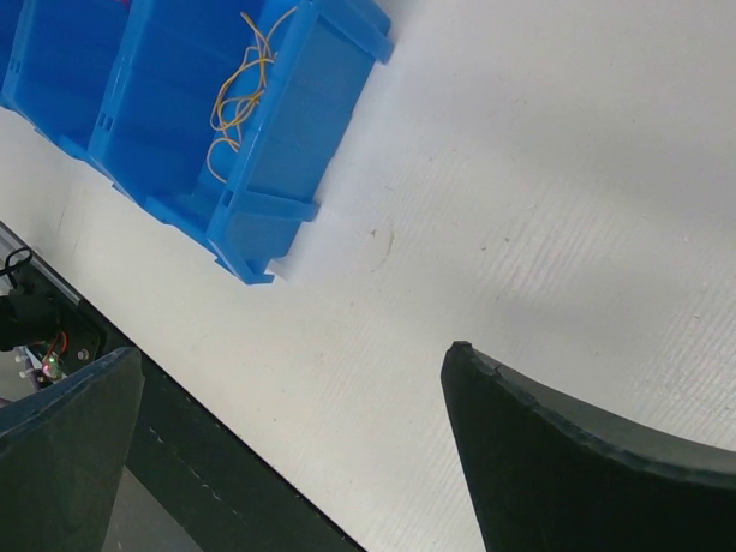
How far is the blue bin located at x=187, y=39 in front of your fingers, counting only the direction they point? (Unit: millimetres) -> 342
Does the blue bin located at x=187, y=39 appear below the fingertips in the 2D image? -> no
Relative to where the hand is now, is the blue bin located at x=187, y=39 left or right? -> left
